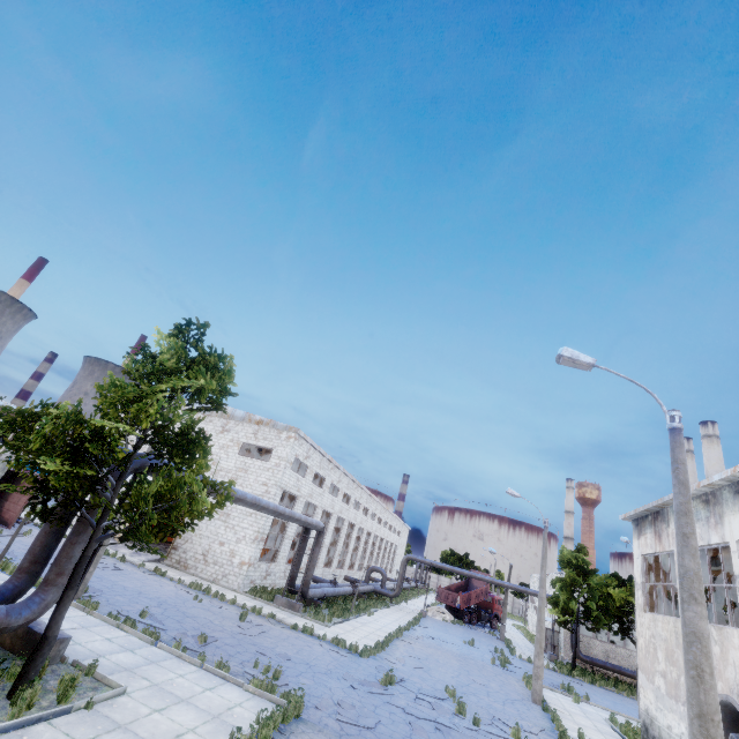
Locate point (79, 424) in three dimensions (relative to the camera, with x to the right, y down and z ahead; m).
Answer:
(-6.86, 1.30, 8.73)

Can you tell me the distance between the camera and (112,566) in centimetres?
2044

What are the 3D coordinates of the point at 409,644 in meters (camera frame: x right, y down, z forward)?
(2.53, 17.49, 23.47)

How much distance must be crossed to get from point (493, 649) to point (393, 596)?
1146 cm

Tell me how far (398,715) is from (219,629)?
8.02m

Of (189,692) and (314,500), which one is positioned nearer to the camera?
(189,692)

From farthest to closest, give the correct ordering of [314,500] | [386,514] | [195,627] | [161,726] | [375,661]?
[386,514], [314,500], [375,661], [195,627], [161,726]

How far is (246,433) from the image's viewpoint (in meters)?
29.9

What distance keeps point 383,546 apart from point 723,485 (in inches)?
2182

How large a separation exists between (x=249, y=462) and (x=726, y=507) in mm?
26900

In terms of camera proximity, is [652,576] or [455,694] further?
[652,576]

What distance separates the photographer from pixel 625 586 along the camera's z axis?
31.8 meters

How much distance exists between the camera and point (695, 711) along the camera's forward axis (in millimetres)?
5957

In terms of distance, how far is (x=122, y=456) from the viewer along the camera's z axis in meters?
9.09

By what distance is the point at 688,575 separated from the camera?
22.2 ft

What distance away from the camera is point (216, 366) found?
11461 millimetres

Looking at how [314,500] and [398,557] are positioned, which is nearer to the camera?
[314,500]

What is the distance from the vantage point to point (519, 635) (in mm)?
47812

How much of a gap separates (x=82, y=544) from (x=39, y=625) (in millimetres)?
2425

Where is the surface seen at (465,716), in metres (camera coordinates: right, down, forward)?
(3.64, 13.11, 13.96)

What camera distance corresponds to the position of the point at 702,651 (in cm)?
622

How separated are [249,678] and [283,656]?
3.32m

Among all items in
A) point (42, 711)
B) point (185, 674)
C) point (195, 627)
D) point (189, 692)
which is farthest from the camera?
point (195, 627)
